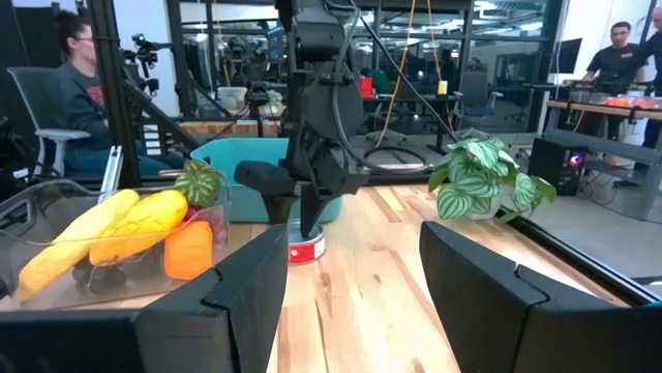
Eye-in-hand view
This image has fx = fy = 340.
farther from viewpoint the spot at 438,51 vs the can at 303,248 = The spot at 438,51.
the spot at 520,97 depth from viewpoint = 4.59 metres.
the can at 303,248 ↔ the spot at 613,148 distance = 3.48 metres.
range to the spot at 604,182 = 3.21 metres.
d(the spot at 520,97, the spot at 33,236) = 5.28 metres.
